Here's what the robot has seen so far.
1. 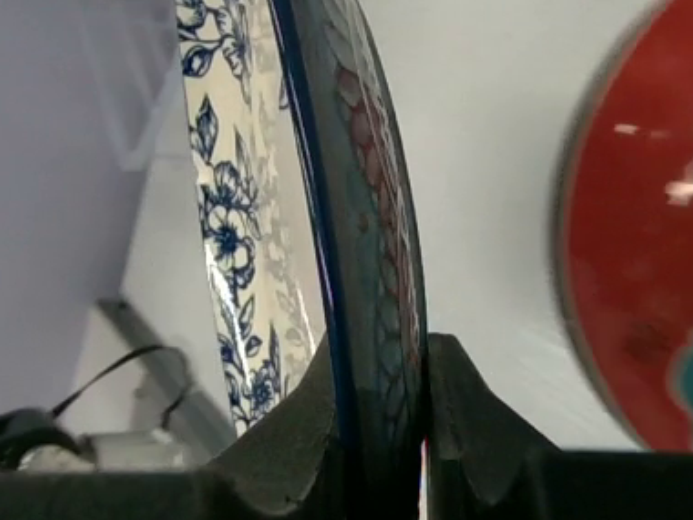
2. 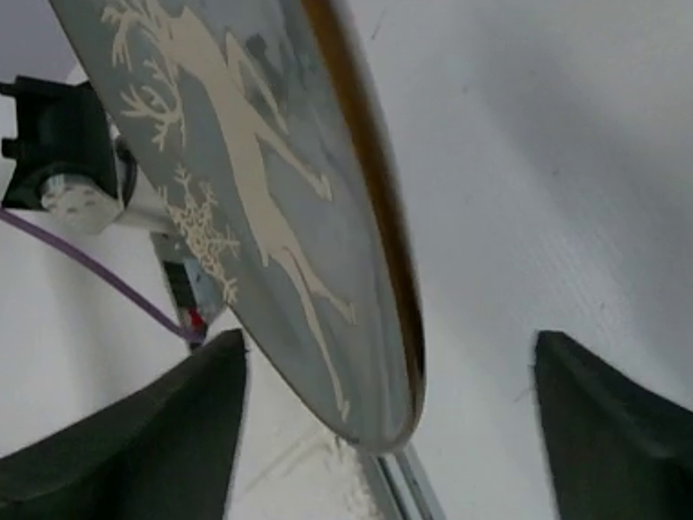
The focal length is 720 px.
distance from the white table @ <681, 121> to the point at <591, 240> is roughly 7.1 centimeters
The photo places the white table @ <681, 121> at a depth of 33.0 centimeters.
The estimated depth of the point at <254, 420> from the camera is 51.6 centimeters.
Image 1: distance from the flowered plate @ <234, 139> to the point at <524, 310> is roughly 19.5 centimeters
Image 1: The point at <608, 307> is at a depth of 28.6 centimeters.
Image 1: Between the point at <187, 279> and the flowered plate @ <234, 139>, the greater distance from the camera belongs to the point at <187, 279>.
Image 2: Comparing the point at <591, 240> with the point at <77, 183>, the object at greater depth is the point at <77, 183>.
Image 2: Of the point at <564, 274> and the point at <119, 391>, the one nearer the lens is the point at <564, 274>.
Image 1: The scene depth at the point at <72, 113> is 84.1 centimeters.
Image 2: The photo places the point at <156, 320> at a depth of 62.4 centimeters.
